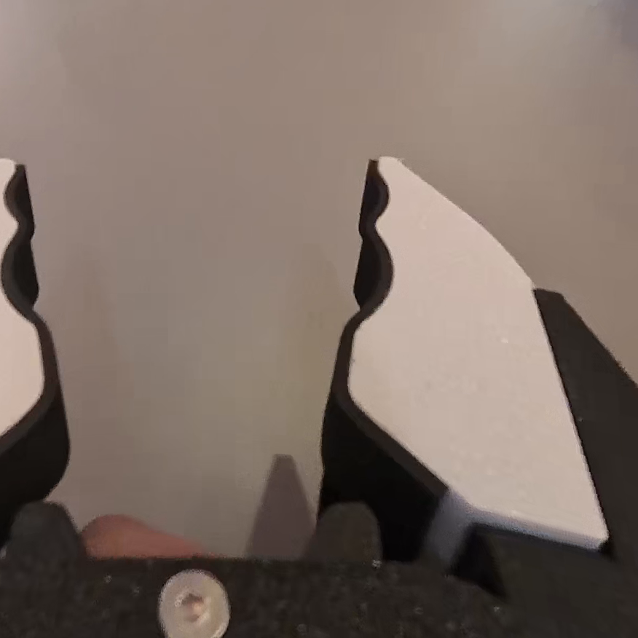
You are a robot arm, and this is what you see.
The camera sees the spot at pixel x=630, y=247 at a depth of 0.272 m.
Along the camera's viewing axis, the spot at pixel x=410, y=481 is 0.072 m out.
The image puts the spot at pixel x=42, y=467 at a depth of 0.072 m.
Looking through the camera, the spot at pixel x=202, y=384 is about 0.201 m away.
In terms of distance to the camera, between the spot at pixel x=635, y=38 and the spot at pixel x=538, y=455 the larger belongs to the spot at pixel x=635, y=38.
